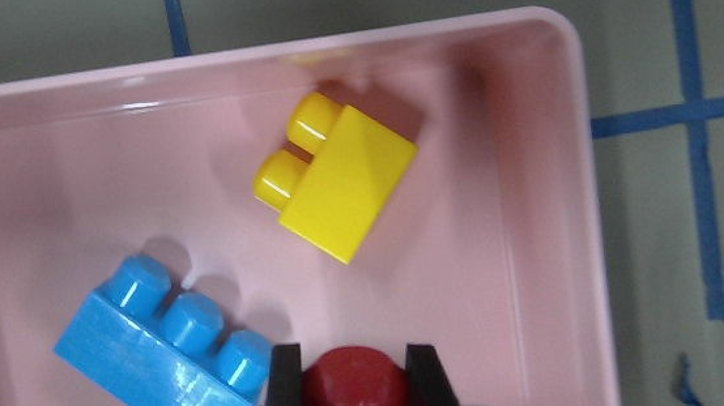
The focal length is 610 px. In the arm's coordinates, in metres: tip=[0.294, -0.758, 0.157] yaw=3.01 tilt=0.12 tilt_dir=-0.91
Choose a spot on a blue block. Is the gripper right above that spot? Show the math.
Blue block: at (150, 351)
Spot straight below the gripper: (353, 381)
Offset right in the image ≈ -0.098 m
Offset up in the image ≈ -0.032 m (as if seen from straight overhead; perspective puts the point's pixel above the landing spot)
Image right, in the arm's axes = (cos(yaw), sin(yaw)) = (cos(3.01), sin(3.01)) = (-0.991, 0.131)
Image up, in the arm's axes = (-sin(yaw), cos(yaw)) = (-0.131, -0.991)
Move = offset right × image right + offset up × image up = -0.098 × (-0.991, 0.131) + (-0.032) × (-0.131, -0.991) = (0.101, 0.019) m
Goal = tip + move = (0.294, -0.758) + (0.101, 0.019) = (0.395, -0.739) m
Distance to move = √(0.101² + 0.019²) = 0.103 m
Lined up (within 0.02 m)? 0.103 ≥ 0.02, so no
